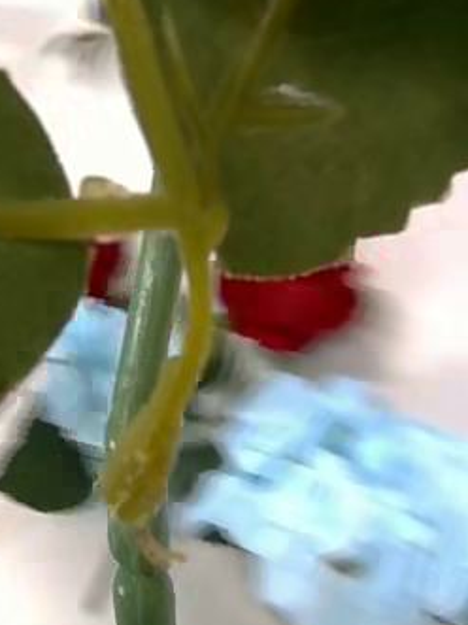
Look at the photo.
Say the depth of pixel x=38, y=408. Around 45.2 centimeters.
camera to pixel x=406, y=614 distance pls 32.1 centimeters.
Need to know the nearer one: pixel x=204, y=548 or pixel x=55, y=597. pixel x=204, y=548
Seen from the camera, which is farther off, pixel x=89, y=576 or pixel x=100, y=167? pixel x=100, y=167
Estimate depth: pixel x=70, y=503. That's 47.1 centimeters.
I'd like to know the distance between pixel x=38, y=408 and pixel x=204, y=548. Around 13.9 centimeters.
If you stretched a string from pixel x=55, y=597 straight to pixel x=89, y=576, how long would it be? It's about 4.1 centimeters.
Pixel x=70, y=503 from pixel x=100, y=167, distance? Straight line: 32.0 centimeters.
